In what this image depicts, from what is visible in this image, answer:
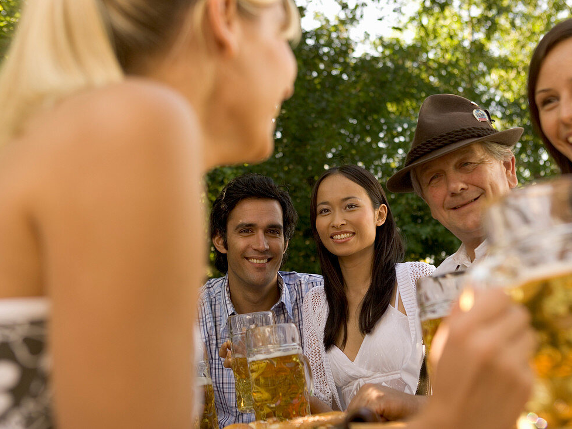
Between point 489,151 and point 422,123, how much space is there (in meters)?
0.42

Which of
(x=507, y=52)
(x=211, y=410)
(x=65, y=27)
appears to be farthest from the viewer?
(x=507, y=52)

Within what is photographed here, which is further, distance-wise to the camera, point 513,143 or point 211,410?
point 513,143

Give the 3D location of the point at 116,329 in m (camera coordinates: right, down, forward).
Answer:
(-0.21, 0.14, 0.73)

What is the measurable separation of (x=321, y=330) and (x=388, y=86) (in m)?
6.25

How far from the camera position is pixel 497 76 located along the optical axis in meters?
13.9

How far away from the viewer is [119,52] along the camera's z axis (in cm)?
107

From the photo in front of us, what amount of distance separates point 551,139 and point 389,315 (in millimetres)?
2019

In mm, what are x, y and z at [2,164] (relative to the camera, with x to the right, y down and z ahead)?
(-427, -75, 880)

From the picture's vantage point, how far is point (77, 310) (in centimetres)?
73

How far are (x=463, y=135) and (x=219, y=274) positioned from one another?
627cm

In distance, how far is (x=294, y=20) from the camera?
1.25m

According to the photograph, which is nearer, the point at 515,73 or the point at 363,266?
the point at 363,266

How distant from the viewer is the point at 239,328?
2.62 metres

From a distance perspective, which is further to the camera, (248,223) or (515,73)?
(515,73)

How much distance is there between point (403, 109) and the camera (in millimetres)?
10672

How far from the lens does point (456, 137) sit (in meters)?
3.26

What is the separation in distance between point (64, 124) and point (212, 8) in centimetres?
39

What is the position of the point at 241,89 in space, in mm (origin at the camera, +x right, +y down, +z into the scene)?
(-87, -244, 1138)

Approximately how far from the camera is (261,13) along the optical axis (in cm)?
113

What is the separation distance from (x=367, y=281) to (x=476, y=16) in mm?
9400

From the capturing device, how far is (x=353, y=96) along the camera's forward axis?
30.5 ft

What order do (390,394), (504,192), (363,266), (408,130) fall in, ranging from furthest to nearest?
(408,130), (363,266), (504,192), (390,394)
